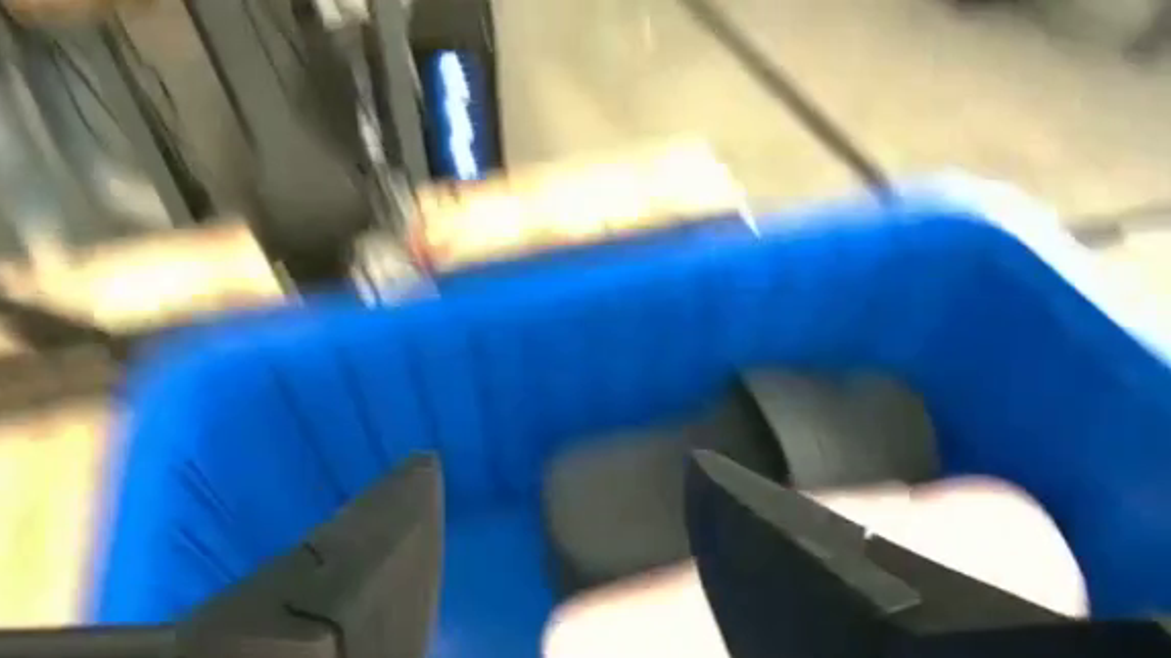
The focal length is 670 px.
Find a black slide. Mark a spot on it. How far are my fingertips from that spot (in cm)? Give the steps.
Where the fingertips would meet: pixel (580, 478), depth: about 10.9 cm
Black slide: pixel (830, 428), depth: about 35.4 cm
Forward = object depth - fingertip depth = 35.4 - 10.9 = 24.5 cm
Right of the fingertips: about 15.7 cm
Down from the fingertips: about 1.5 cm
Total distance = sqrt(forward^2 + right^2 + down^2) = sqrt(24.5^2 + 15.7^2 + 1.5^2) = 29.1 cm
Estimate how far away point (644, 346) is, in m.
0.379
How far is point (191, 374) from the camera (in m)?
0.309
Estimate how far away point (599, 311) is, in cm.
35.4
